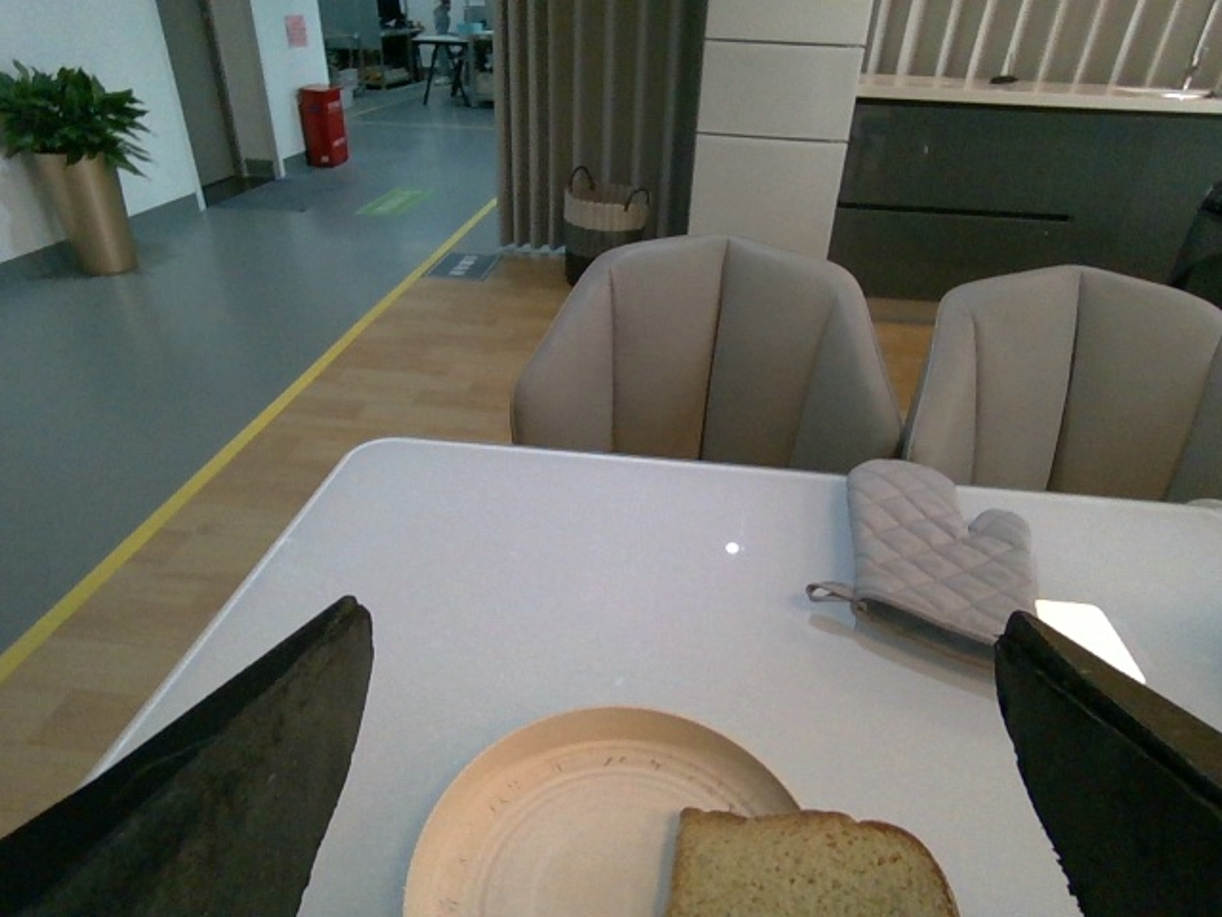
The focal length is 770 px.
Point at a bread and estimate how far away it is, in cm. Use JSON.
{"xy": [804, 864], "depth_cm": 38.9}
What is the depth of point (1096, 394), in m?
0.920
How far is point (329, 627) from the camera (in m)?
0.090
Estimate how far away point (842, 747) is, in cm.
50.9
